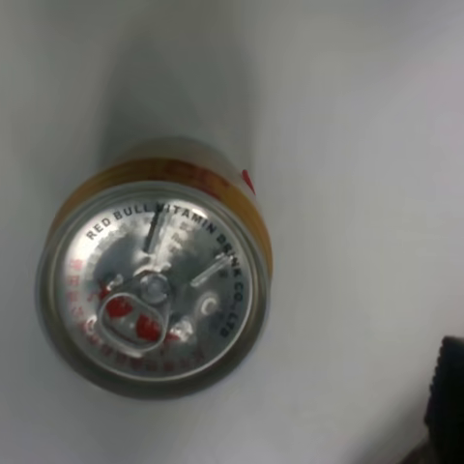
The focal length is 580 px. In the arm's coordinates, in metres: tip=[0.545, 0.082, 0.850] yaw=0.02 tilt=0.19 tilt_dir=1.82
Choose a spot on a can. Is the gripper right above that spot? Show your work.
Can: pixel (154, 279)
Spot straight below the gripper: (199, 331)
Gap right in the image ≈ -0.012 m
Gap up in the image ≈ 0.014 m
Image right, in the arm's axes = (cos(yaw), sin(yaw)) = (cos(0.02), sin(0.02)) = (1.000, 0.020)
Image up, in the arm's axes = (-sin(yaw), cos(yaw)) = (-0.020, 1.000)
Move = gap right × image right + gap up × image up = -0.012 × (1.000, 0.020) + 0.014 × (-0.020, 1.000) = (-0.012, 0.014) m
New position = tip + move = (0.545, 0.082) + (-0.012, 0.014) = (0.533, 0.096) m
Length of the move = √((-0.012)² + 0.014²) = 0.018 m
Lined up (within 0.02 m)? 0.018 < 0.02, so yes
